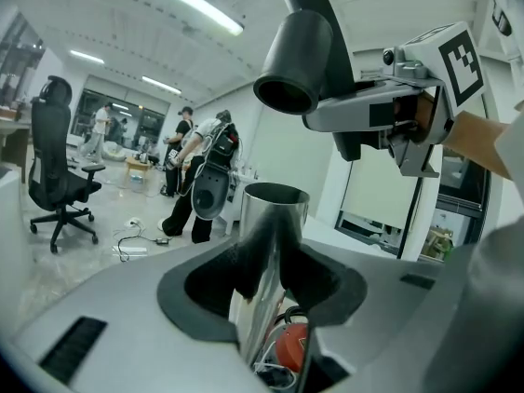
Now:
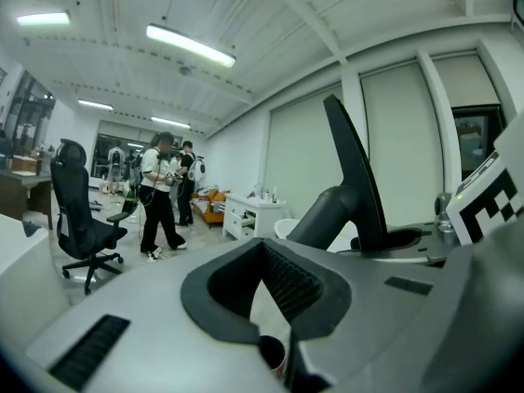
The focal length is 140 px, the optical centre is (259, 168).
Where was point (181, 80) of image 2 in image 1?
[182, 42]
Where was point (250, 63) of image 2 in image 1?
[257, 37]
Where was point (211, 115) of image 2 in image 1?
[205, 84]
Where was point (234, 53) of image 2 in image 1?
[243, 22]
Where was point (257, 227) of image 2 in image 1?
[235, 201]
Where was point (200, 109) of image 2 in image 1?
[194, 76]
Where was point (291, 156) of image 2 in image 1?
[279, 137]
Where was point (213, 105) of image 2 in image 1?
[209, 74]
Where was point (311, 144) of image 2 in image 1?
[301, 129]
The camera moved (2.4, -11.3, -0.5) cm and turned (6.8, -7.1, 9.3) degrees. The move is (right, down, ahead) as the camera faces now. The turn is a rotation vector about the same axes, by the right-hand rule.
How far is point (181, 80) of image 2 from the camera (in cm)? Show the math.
In image 1: (182, 42)
Lens distortion: too large to triangulate
Depth ≈ 239.2 cm
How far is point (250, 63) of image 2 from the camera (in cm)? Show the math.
In image 1: (257, 37)
Lens distortion: too large to triangulate
Depth ≈ 198.9 cm
